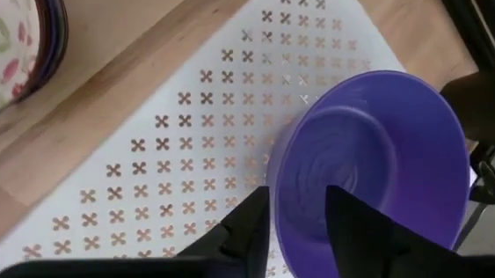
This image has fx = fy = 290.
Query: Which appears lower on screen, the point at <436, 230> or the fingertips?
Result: the point at <436, 230>
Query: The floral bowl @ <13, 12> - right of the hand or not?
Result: no
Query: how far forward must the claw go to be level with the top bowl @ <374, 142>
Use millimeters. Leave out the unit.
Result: 79
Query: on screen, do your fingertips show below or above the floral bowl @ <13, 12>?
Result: below
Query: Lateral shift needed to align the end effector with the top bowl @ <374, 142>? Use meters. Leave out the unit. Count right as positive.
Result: +0.056
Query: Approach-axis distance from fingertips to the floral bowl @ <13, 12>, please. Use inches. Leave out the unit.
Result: 2.9
